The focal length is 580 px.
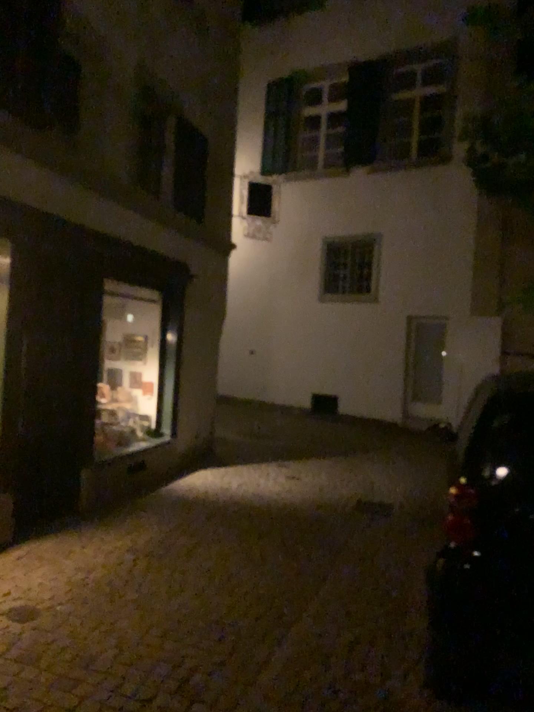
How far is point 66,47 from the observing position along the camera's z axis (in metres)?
4.36

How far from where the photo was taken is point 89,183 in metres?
4.80

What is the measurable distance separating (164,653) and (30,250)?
2891 mm

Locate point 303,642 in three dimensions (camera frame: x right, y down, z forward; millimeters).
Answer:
(206, 1629, 3238)

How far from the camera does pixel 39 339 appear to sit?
4.50 m

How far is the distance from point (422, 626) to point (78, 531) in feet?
8.68

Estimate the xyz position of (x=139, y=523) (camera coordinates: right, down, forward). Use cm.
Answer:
(-106, 146, 491)

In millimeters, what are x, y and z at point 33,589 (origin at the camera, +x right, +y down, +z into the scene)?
(-1403, 1456, 3529)

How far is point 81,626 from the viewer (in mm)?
3170

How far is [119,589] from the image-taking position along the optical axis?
143 inches

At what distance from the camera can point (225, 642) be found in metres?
3.17

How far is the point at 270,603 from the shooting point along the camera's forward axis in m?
3.68

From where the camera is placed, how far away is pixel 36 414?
4.51 meters

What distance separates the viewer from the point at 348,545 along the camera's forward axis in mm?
4816

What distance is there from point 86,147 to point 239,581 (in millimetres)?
3535
